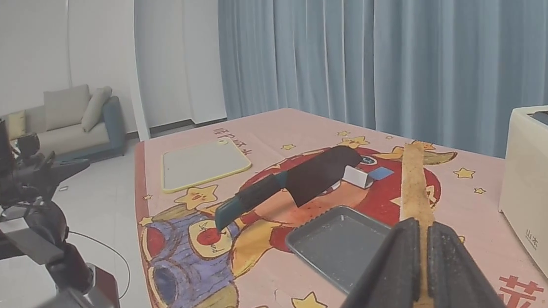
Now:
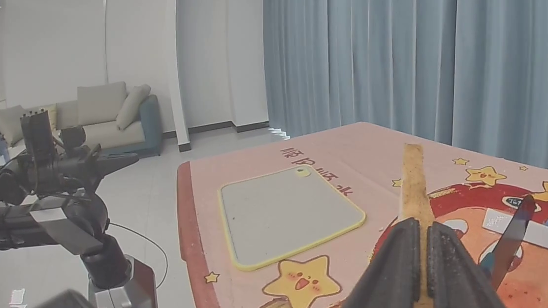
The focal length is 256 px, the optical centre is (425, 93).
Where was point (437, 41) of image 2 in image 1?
[361, 35]
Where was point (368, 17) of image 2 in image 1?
[307, 15]
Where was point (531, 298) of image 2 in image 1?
[319, 209]
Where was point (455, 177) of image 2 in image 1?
[329, 143]
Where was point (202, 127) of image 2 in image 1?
[163, 126]
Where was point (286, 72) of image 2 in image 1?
[240, 67]
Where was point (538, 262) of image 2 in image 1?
[343, 193]
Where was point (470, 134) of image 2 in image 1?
[392, 119]
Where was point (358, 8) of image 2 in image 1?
[298, 6]
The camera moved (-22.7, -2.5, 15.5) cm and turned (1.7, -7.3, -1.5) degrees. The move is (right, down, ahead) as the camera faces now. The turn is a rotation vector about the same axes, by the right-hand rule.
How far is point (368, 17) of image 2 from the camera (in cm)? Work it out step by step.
Same point in image 1: (307, 15)
Lens distortion: too large to triangulate
Depth by eye ≈ 160.3 cm
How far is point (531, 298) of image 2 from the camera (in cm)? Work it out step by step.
Same point in image 1: (319, 209)
Lens distortion: too large to triangulate
Depth by eye ≈ 20.9 cm
